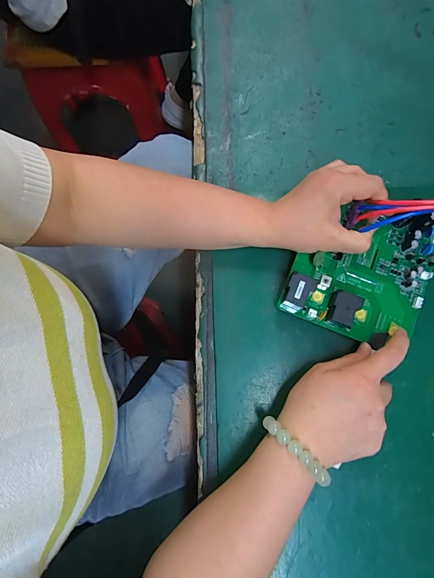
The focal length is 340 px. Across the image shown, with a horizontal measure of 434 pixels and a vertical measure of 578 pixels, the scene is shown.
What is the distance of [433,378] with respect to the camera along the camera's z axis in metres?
0.353

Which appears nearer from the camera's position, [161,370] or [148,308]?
[161,370]

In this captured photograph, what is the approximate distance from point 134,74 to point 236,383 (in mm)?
795

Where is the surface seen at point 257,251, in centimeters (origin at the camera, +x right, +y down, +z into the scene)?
(4.5, -4.1, 37.9)

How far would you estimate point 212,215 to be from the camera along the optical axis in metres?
0.338

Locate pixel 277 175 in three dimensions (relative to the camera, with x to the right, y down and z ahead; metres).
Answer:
(0.073, -0.135, 0.410)

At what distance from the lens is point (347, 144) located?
41.9 cm

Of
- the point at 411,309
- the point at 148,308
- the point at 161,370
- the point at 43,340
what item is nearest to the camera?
the point at 43,340

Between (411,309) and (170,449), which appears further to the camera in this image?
(170,449)

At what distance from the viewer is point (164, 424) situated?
18.77 inches

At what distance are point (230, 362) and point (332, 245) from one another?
0.159 meters

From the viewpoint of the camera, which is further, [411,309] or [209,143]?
[209,143]

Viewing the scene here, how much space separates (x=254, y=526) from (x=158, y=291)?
0.822 metres

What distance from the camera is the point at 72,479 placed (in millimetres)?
231

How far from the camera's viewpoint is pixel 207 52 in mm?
447

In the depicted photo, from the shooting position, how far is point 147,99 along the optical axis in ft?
2.958

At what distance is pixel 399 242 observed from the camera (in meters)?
0.366

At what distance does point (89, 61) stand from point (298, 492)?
0.862 m

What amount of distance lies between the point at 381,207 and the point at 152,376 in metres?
0.388

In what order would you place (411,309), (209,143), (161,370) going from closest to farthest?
(411,309) < (209,143) < (161,370)

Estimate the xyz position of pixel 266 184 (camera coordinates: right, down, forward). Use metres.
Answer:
(0.059, -0.123, 0.406)

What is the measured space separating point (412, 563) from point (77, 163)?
493 mm

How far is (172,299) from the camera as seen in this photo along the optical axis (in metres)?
1.036
